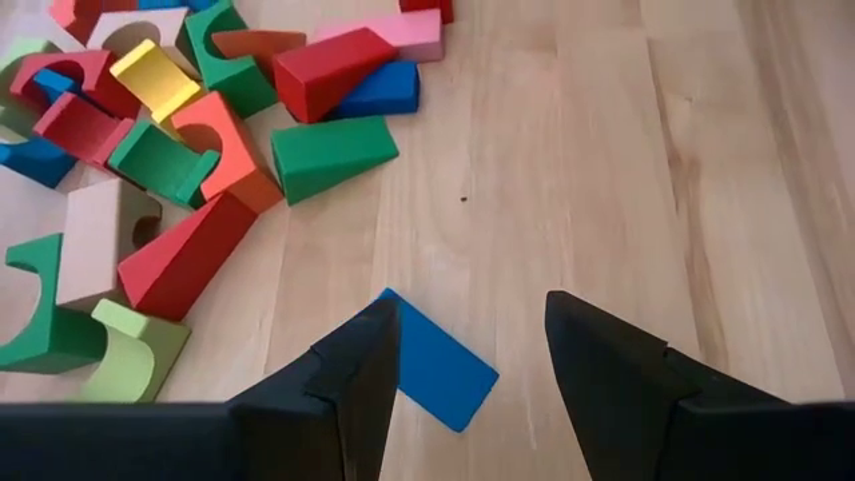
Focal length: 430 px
Question: Horizontally, is the gripper to the left or right of the red block at pixel (322, 68) in the frame?
Answer: Right

Question: Please identify whether the blue block at pixel (446, 380) or the green block at pixel (325, 152) is farther from the gripper's fingertips.
Answer: The green block

Question: Moving the gripper 29 centimetres ahead, are its fingertips carried past the red block at pixel (322, 68)? Yes or no?
Answer: Yes

Question: The green block at pixel (325, 152) doesn't move. Which direction in the frame, up or down, does the red block at pixel (322, 68) have to travel to reach it?
Answer: Down

